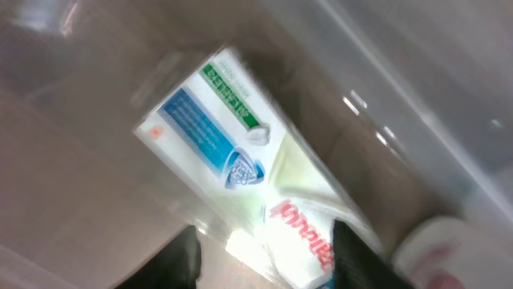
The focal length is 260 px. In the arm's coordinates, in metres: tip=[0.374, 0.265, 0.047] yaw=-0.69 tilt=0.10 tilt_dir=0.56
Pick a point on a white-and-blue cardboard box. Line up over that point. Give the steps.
White-and-blue cardboard box: pixel (232, 152)
Spot straight below the gripper: (252, 203)
Error right in the picture ≈ -0.008 m
Error up in the picture ≈ 0.024 m
Picture right, in the arm's axes = (cos(yaw), sin(yaw)) = (cos(-0.69), sin(-0.69)) = (0.771, -0.637)
Picture up, in the arm's axes = (-sin(yaw), cos(yaw)) = (0.637, 0.771)
Move = error right × picture right + error up × picture up = -0.008 × (0.771, -0.637) + 0.024 × (0.637, 0.771) = (0.009, 0.024) m
Goal = tip + move = (0.374, 0.265) + (0.009, 0.024) = (0.383, 0.289) m
Length of the move = √(0.009² + 0.024²) = 0.026 m
Lined up before the move (within 0.02 m)? 0.026 ≥ 0.02, so no
